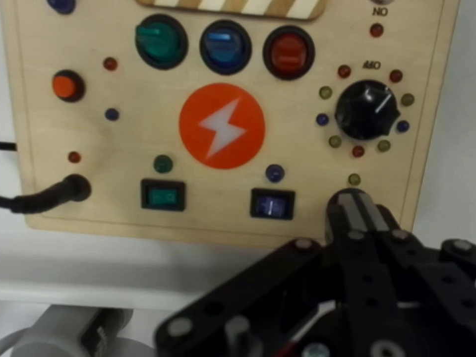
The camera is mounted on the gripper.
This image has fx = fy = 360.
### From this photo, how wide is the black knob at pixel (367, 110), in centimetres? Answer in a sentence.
In reality, the black knob at pixel (367, 110) is 2.6 cm wide.

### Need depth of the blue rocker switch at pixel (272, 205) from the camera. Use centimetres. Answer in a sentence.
Along the camera's viewing axis, the blue rocker switch at pixel (272, 205) is 17.4 cm out.

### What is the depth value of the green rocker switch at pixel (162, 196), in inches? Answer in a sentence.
The green rocker switch at pixel (162, 196) sits 6.9 in from the camera.

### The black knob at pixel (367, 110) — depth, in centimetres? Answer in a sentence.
In this image, the depth of the black knob at pixel (367, 110) is roughly 14.6 cm.

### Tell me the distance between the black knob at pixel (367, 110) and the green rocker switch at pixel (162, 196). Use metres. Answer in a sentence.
The black knob at pixel (367, 110) and the green rocker switch at pixel (162, 196) are 0.103 m apart.

